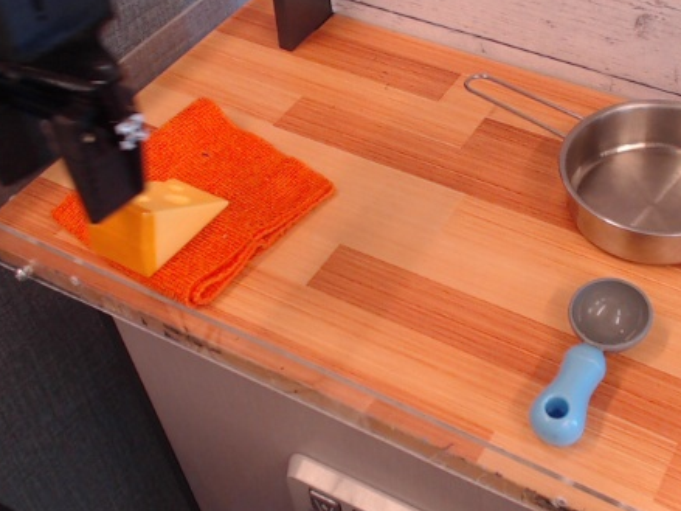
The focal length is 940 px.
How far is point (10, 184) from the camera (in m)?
0.381
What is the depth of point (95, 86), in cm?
31.2
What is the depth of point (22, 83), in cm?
34.9
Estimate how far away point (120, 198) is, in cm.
35.6
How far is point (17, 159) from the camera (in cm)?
38.1
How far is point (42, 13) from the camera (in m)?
0.326
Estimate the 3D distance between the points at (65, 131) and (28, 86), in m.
0.040
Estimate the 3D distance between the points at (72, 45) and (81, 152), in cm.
3.8
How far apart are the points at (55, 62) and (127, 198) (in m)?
0.060
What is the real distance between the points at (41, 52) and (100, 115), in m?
0.031
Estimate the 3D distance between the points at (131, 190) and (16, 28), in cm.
7.1
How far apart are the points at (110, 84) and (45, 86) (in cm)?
4.5
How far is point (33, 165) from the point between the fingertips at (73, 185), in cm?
2.7
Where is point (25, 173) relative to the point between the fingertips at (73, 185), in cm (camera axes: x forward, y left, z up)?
1.1, 2.4, 0.5
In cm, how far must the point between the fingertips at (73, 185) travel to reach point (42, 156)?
2.8
